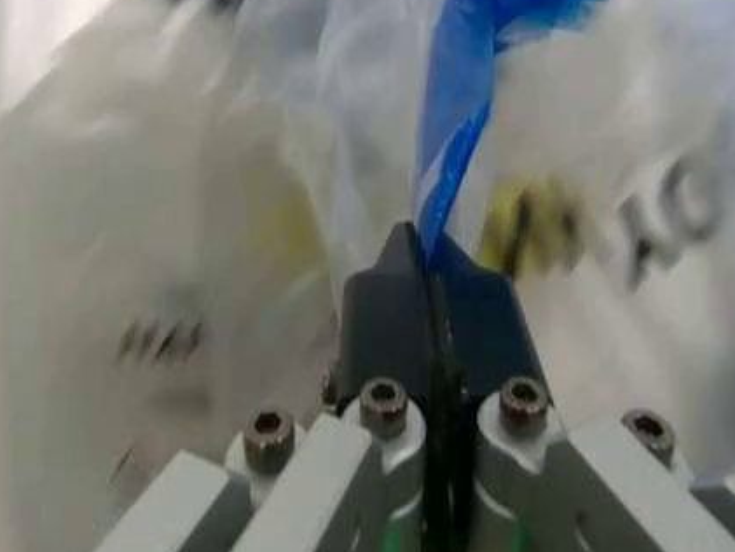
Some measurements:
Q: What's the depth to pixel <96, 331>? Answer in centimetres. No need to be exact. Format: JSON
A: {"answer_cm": 30}
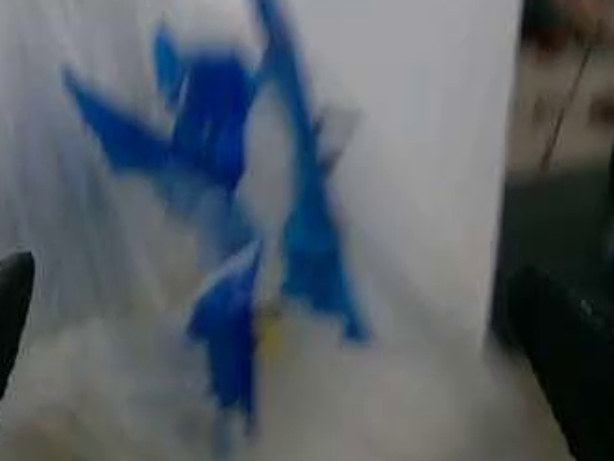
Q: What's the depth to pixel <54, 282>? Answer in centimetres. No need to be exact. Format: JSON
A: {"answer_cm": 29}
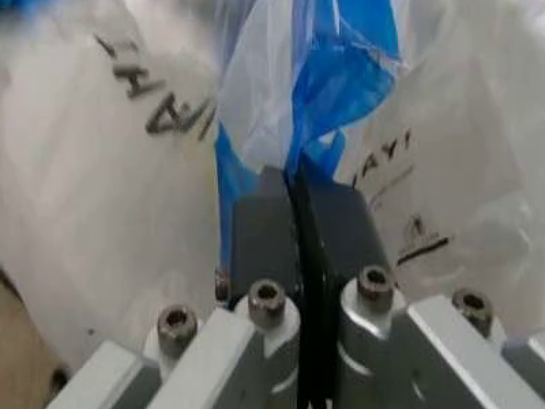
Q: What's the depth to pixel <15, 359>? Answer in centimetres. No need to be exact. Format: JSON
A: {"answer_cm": 69}
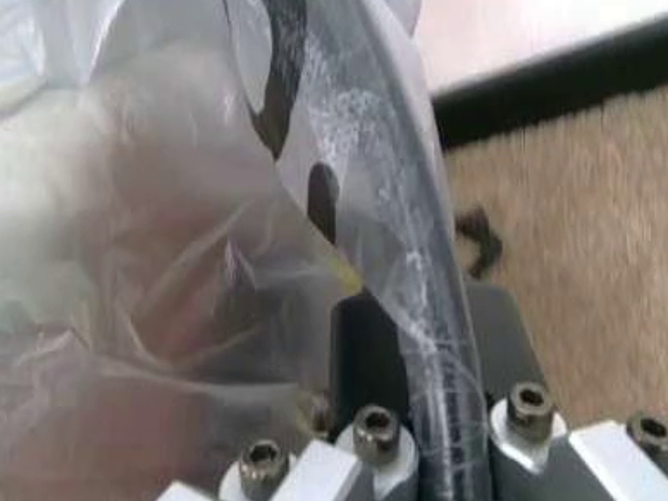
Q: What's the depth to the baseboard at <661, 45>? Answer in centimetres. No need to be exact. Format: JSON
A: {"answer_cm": 43}
